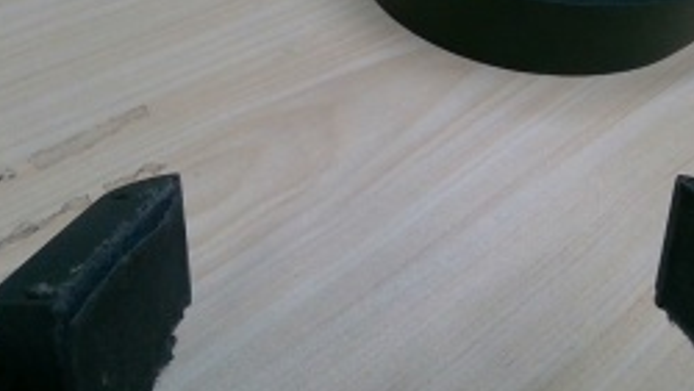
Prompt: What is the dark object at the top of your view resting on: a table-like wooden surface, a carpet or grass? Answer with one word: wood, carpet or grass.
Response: Wood

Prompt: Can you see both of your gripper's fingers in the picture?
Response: Yes, both are partly visible.

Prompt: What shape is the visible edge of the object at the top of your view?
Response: Its visible edge is curved, like part of a circle or oval.

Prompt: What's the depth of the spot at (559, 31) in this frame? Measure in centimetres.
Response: 20.5 cm

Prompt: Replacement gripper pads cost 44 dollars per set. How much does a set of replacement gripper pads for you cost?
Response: A set of replacement gripper pads costs 44 dollars.

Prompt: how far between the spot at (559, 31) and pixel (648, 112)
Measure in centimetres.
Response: 4.3 cm

